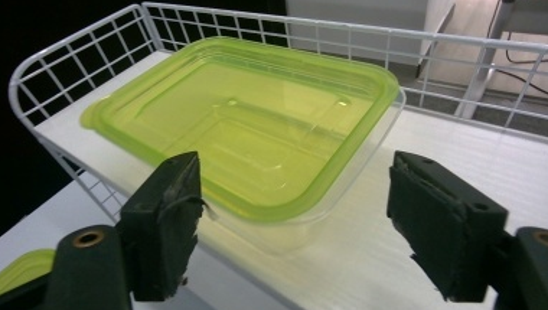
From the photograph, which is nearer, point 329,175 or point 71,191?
point 329,175

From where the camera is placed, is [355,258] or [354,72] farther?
[354,72]

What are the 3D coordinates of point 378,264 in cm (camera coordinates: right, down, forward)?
(4.8, 5.0, 14.3)

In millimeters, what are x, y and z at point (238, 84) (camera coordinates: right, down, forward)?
(-23, -46, 206)

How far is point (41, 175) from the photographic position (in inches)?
36.80

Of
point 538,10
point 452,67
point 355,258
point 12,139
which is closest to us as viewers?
point 355,258

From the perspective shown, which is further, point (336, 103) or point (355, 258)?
point (336, 103)

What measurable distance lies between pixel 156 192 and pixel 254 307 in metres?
0.285

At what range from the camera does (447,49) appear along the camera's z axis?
178.5 cm

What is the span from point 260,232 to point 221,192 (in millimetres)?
50

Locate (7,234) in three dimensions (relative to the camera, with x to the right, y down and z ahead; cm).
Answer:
(-40.1, 11.9, 46.2)

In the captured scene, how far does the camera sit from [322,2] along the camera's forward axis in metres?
1.658

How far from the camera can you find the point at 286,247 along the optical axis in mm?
155

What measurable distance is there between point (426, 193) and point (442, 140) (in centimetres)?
13.0

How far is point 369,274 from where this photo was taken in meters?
0.140

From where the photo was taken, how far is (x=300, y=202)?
0.116 m

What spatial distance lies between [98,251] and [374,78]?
0.149m

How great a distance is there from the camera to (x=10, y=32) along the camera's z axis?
87.2 centimetres

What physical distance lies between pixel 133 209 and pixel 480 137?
0.649 ft

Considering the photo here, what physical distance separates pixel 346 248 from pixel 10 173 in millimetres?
1028

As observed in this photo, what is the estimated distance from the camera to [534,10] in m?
1.146

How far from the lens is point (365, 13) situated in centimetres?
158.0

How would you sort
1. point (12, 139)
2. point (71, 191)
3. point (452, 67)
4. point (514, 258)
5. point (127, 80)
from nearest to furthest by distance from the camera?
1. point (514, 258)
2. point (127, 80)
3. point (71, 191)
4. point (12, 139)
5. point (452, 67)
